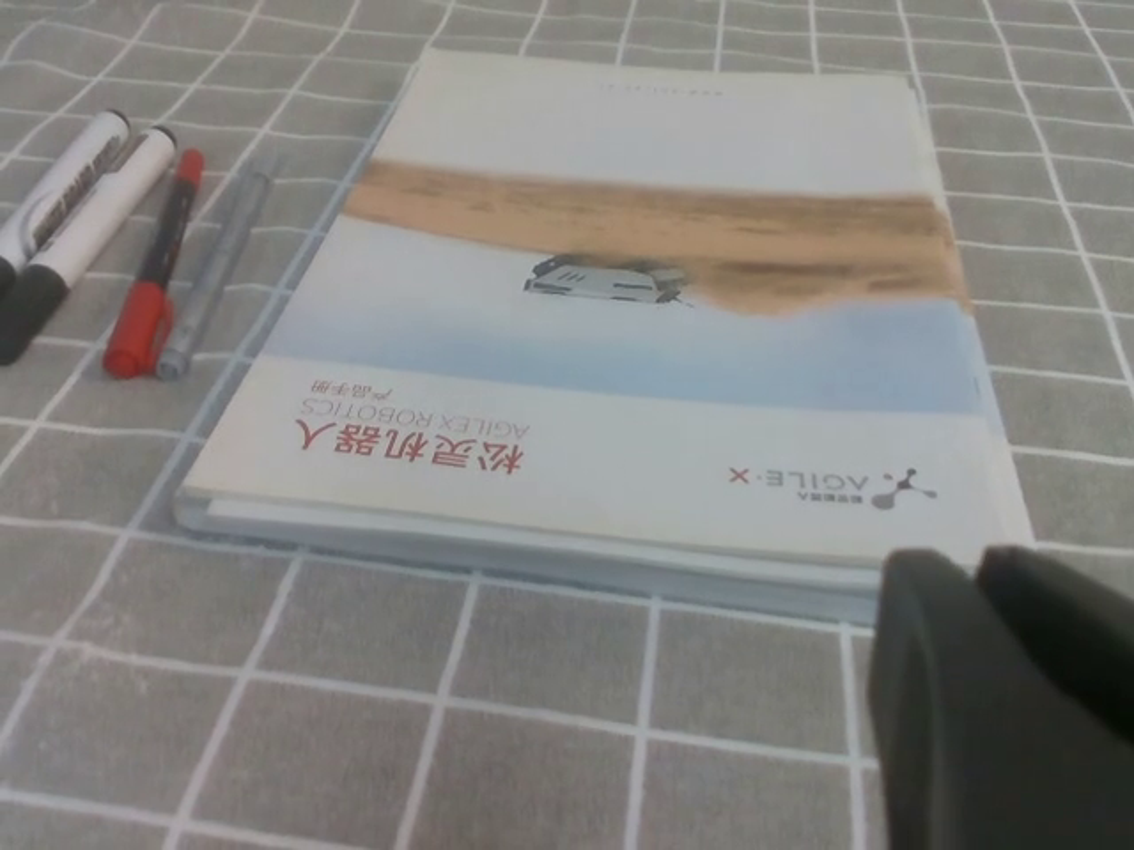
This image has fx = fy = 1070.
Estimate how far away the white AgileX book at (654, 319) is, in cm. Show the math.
Real size ≈ 21.5 cm
Edge pixels: (306, 272), (984, 365)
Size in pixels = √((984 - 306)² + (365 - 272)²) = 684 px
Distance from the camera = focal length · real size / size in pixels = 1070 · 21.5 / 684 = 33.6 cm
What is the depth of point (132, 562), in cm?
28.5
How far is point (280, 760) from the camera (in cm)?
24.2
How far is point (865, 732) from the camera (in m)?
0.247
